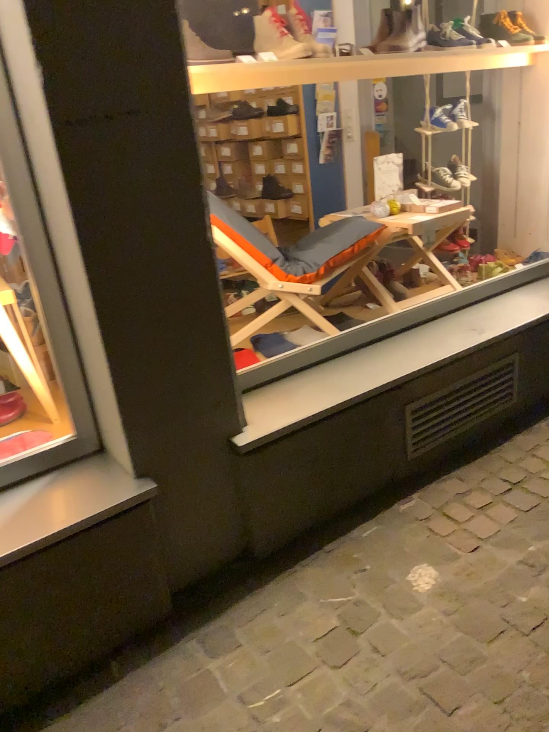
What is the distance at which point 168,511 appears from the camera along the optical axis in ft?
5.71

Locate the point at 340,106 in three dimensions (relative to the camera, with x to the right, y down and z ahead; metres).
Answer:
(0.42, -1.58, 3.79)

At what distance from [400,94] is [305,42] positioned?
1.53 metres

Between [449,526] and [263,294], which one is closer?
[449,526]

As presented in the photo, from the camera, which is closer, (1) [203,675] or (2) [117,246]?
(2) [117,246]

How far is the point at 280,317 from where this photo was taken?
7.99ft

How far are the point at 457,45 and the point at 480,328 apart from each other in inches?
49.4

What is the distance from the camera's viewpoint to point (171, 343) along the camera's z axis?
5.26ft

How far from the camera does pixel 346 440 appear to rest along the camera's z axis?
2.00 meters

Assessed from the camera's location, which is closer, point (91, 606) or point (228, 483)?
point (91, 606)

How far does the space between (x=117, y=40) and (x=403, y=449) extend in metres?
1.57

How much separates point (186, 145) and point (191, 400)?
670 mm

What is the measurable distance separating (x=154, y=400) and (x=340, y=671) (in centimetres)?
84

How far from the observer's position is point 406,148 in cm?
362

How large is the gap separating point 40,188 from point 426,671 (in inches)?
58.9

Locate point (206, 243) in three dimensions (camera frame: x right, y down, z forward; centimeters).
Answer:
(-18, -30, 159)

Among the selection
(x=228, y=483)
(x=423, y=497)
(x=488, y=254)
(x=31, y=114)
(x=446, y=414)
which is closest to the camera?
(x=31, y=114)

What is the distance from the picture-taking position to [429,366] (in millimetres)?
2137

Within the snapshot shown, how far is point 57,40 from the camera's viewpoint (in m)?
1.27

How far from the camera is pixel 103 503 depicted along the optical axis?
1.56m

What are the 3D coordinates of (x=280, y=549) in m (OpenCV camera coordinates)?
(0.02, 0.61, 1.93)

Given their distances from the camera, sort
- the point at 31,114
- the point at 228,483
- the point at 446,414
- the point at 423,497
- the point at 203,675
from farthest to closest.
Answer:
the point at 446,414 → the point at 423,497 → the point at 228,483 → the point at 203,675 → the point at 31,114

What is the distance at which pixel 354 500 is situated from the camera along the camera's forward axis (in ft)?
6.86
